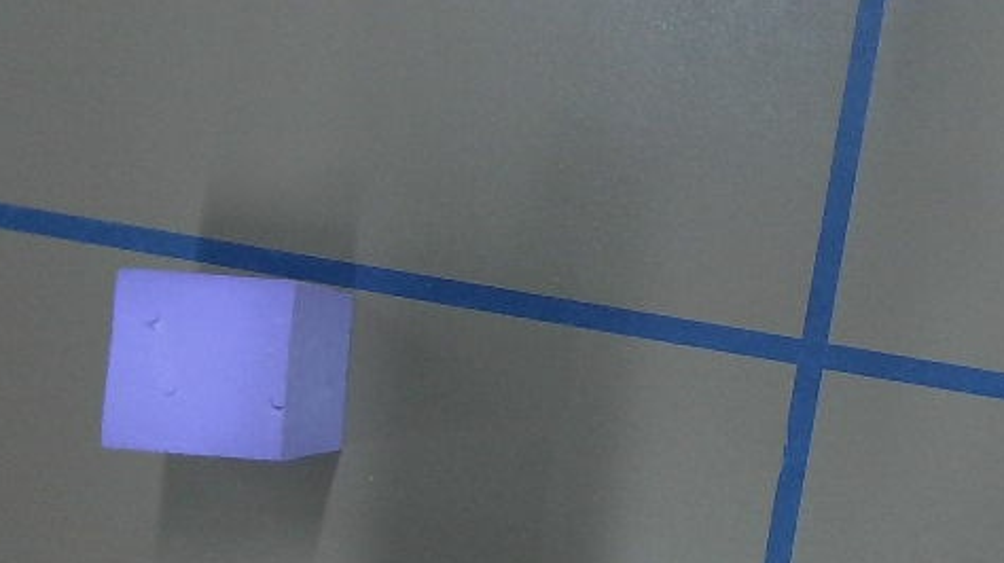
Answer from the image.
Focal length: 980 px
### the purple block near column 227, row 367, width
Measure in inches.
About 3.1 in, judging by the image.

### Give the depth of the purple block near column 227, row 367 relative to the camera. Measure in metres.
Its depth is about 0.325 m.

